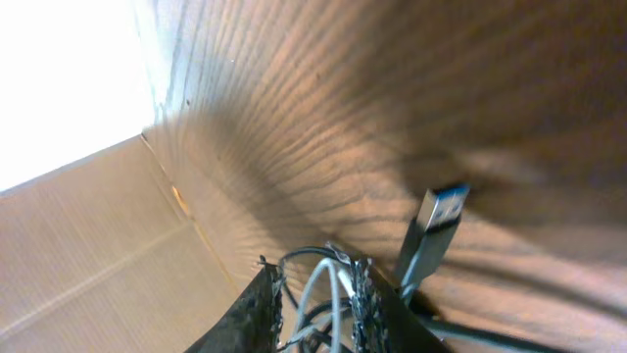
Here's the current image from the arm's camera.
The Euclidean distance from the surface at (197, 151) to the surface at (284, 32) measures 24cm.
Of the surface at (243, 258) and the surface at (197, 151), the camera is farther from the surface at (243, 258).
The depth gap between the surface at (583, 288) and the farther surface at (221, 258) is 54cm.
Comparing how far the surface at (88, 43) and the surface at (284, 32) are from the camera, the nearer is the surface at (284, 32).
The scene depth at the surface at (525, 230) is 8cm.
